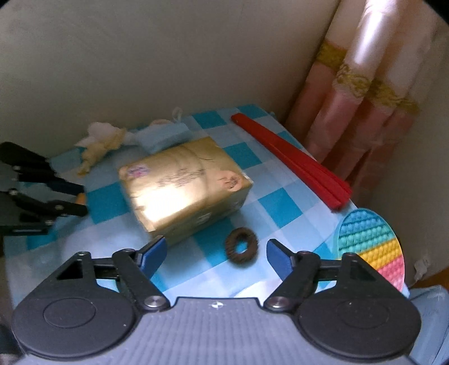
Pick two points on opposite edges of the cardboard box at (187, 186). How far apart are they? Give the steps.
Actual size ~ 10.4 cm
Edges: (167, 149), (208, 225)
Size in pixels = sqrt((208 - 167)**2 + (225 - 149)**2) = 86 px
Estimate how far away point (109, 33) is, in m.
0.191
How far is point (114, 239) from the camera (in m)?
0.230
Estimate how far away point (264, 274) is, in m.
0.241
